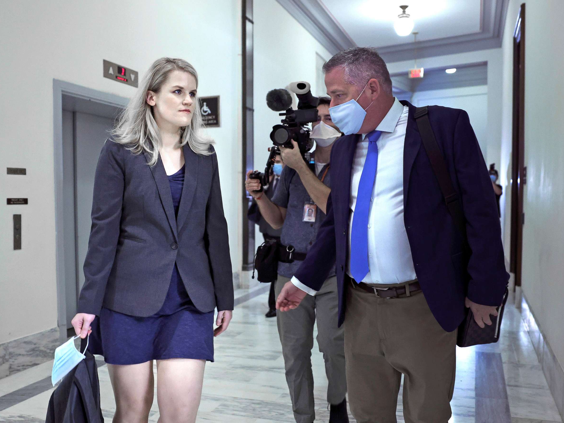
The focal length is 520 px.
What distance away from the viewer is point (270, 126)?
27.0 feet

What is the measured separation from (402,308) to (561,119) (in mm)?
1953

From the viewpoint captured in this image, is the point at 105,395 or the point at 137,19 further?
the point at 137,19

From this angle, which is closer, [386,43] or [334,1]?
[334,1]

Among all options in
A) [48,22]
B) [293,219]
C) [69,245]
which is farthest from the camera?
[69,245]

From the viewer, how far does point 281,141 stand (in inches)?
94.7

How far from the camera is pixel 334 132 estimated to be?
8.24 feet

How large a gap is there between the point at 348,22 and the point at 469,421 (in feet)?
27.9

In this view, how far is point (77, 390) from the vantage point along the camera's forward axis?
147cm

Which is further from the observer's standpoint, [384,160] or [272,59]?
[272,59]

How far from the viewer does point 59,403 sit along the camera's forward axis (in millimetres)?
1472

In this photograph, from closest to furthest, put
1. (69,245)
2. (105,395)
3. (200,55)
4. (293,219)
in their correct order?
1. (293,219)
2. (105,395)
3. (69,245)
4. (200,55)

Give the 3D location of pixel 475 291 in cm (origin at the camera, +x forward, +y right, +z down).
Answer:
(155, 58, 24)

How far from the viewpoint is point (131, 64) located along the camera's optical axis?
15.9ft

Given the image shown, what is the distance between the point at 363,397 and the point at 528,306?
352 cm

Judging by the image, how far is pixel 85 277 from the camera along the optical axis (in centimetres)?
173

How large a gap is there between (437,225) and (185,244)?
84 cm

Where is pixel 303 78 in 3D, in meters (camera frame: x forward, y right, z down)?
(9.40, 0.38, -2.41)

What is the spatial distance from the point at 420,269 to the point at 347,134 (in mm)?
554

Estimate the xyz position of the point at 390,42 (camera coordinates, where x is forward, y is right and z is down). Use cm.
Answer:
(1118, 234, -367)

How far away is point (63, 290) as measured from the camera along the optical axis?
4104 mm

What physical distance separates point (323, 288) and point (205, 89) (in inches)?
173

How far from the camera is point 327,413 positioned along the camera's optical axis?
2.90 m
